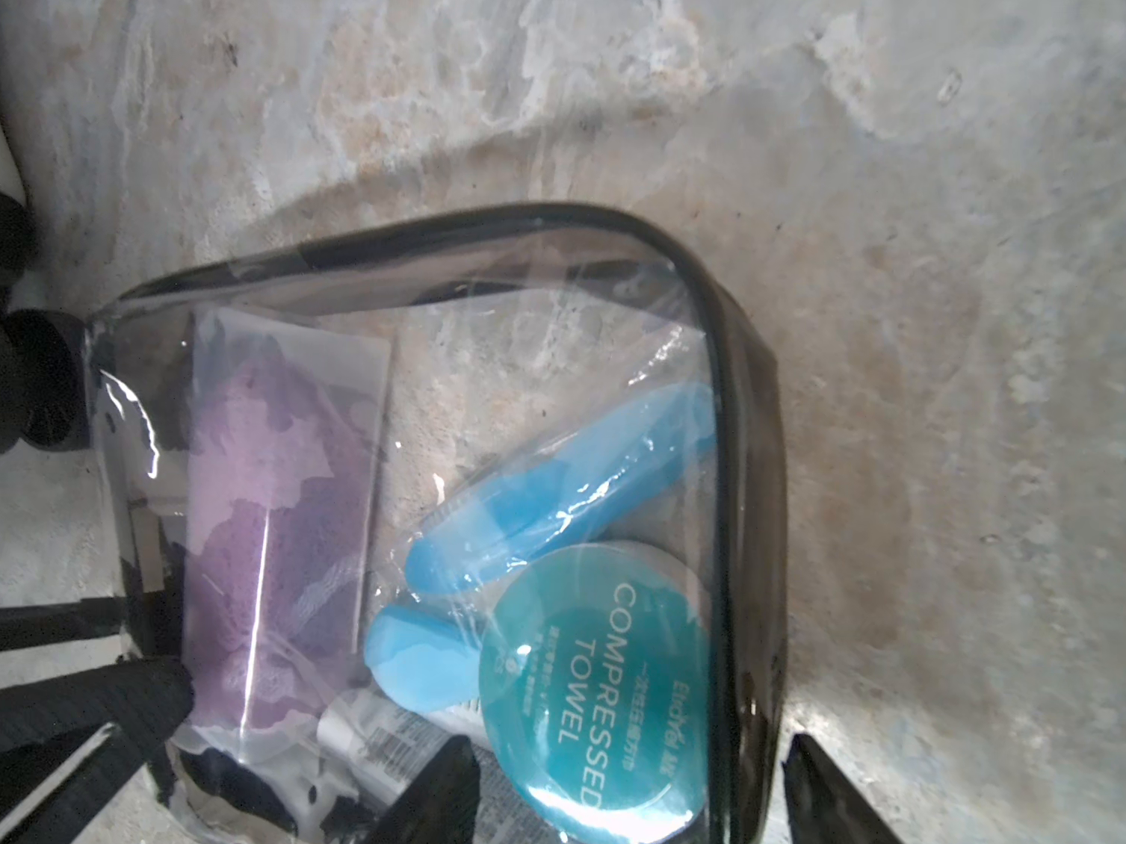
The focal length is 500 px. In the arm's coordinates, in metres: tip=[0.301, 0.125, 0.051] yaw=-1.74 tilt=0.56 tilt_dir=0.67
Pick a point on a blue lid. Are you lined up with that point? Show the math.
Blue lid: pixel (552, 706)
Where the gripper would land: (612, 763)
Error right in the image: about -0.006 m
Error up in the image: about 0.014 m
Image right, in the arm's axes = (cos(yaw), sin(yaw)) = (cos(-1.74), sin(-1.74)) = (-0.168, -0.986)
Image up, in the arm's axes = (-sin(yaw), cos(yaw)) = (0.986, -0.168)
Move = error right * image right + error up * image up = -0.006 * (-0.168, -0.986) + 0.014 * (0.986, -0.168) = (0.015, 0.004) m
Target = tip + move = (0.301, 0.125) + (0.015, 0.004) = (0.316, 0.129) m
Distance to move = sqrt(0.015^2 + 0.004^2) = 0.016 m
Lined up (within 0.02 m)? 0.016 < 0.02, so yes
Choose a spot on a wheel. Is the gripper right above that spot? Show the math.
Wheel: pixel (49, 335)
Where the gripper would land: (612, 763)
Error right in the image: about -0.260 m
Error up in the image: about 0.095 m
Image right, in the arm's axes = (cos(yaw), sin(yaw)) = (cos(-1.74), sin(-1.74)) = (-0.168, -0.986)
Image up, in the arm's axes = (-sin(yaw), cos(yaw)) = (0.986, -0.168)
Move = error right * image right + error up * image up = -0.260 * (-0.168, -0.986) + 0.095 * (0.986, -0.168) = (0.137, 0.240) m
Target = tip + move = (0.301, 0.125) + (0.137, 0.240) = (0.438, 0.365) m
Distance to move = sqrt(0.137^2 + 0.240^2) = 0.276 m
Lined up (within 0.02 m)? 0.276 >= 0.02, so no
